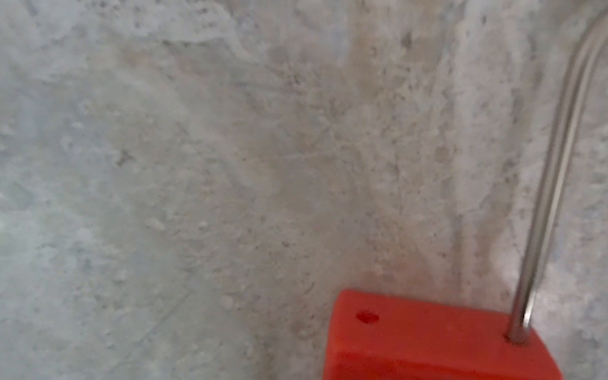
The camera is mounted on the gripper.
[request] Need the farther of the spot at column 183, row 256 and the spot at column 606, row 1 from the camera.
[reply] The spot at column 183, row 256
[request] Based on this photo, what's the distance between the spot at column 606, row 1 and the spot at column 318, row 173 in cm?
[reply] 6 cm
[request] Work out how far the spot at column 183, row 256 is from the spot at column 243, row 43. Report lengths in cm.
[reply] 4 cm
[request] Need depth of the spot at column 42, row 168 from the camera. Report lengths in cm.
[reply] 9 cm
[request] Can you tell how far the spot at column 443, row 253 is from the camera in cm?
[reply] 9 cm
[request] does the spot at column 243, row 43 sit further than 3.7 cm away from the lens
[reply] Yes
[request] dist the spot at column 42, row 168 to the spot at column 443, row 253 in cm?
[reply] 8 cm
